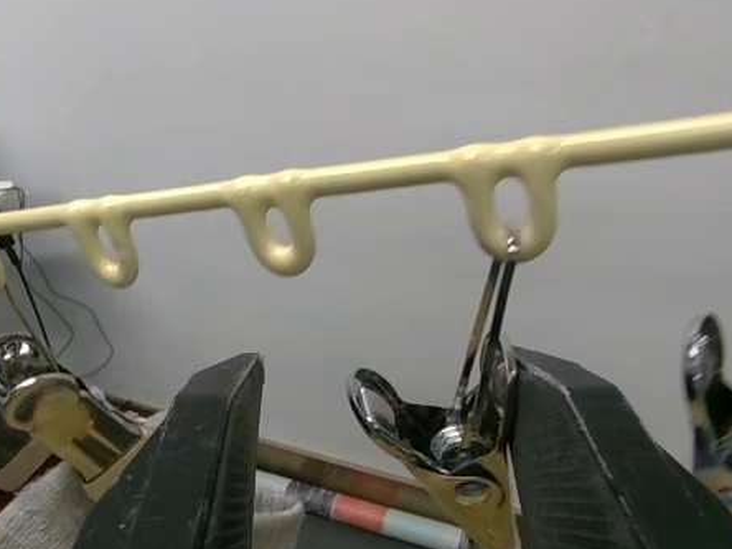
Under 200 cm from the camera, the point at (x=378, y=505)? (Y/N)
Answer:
Y
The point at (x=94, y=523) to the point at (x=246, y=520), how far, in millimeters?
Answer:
Approximately 20 mm
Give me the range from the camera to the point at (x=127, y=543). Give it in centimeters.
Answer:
Approximately 6.0 cm
